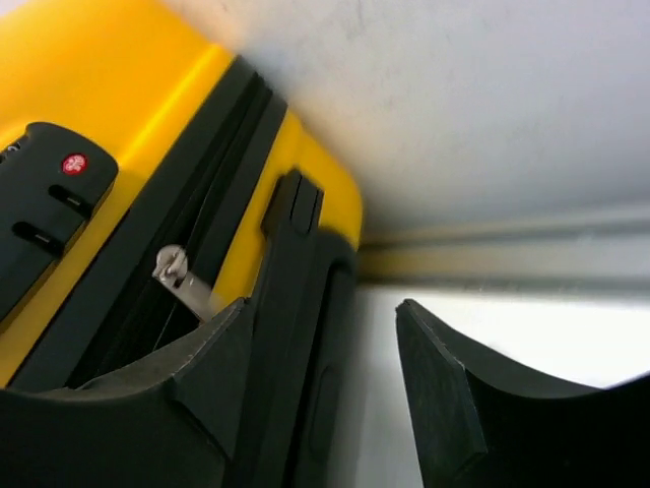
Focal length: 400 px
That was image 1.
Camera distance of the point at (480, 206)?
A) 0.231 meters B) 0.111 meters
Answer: A) 0.231 meters
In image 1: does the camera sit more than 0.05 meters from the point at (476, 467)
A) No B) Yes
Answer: B) Yes
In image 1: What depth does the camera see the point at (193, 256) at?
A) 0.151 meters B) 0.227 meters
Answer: A) 0.151 meters
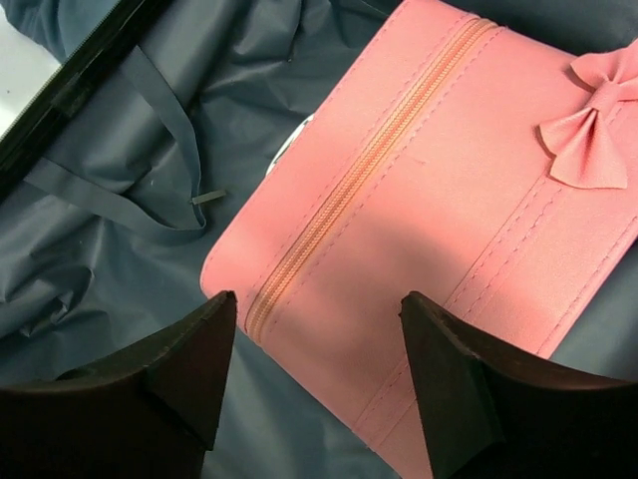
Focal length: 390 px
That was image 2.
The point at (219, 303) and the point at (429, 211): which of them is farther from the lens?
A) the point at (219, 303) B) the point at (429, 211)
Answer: B) the point at (429, 211)
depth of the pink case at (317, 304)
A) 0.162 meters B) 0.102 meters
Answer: A) 0.162 meters
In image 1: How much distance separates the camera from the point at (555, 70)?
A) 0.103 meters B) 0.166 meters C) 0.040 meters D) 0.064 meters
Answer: B) 0.166 meters
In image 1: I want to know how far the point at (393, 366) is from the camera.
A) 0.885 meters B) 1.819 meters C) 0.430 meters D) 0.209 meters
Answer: D) 0.209 meters
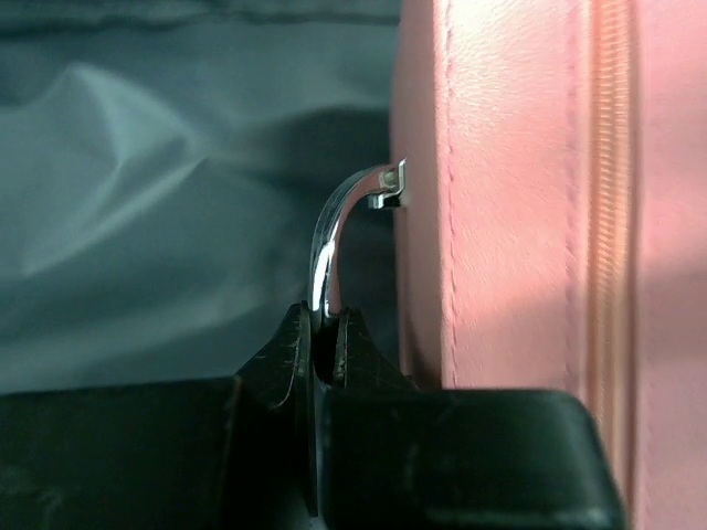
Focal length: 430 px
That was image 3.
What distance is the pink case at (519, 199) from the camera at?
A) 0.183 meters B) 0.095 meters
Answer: B) 0.095 meters
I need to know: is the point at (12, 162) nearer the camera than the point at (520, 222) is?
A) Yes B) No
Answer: B) No
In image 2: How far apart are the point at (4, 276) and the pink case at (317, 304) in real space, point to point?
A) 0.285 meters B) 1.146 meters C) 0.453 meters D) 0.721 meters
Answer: A) 0.285 meters
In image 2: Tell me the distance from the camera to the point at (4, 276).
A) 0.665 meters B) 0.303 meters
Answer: B) 0.303 meters
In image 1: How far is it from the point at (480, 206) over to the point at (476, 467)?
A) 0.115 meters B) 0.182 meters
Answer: B) 0.182 meters
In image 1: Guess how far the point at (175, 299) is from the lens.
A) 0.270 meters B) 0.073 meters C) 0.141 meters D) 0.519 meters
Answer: C) 0.141 meters
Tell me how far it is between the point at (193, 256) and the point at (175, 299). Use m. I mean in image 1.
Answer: 0.018 meters
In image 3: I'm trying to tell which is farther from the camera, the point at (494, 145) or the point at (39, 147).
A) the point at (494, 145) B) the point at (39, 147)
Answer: B) the point at (39, 147)
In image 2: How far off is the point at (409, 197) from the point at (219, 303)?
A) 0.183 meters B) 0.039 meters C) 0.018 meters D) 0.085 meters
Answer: D) 0.085 meters
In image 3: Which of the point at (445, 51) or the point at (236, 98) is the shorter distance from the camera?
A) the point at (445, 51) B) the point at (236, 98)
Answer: A) the point at (445, 51)
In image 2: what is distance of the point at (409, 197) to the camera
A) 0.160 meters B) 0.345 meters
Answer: A) 0.160 meters
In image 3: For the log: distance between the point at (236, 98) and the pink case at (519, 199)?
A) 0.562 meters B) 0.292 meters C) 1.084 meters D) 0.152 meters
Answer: D) 0.152 meters
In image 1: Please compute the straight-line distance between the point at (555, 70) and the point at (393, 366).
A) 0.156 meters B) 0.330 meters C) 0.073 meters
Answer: A) 0.156 meters
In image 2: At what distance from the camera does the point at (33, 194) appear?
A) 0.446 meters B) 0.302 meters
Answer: B) 0.302 meters
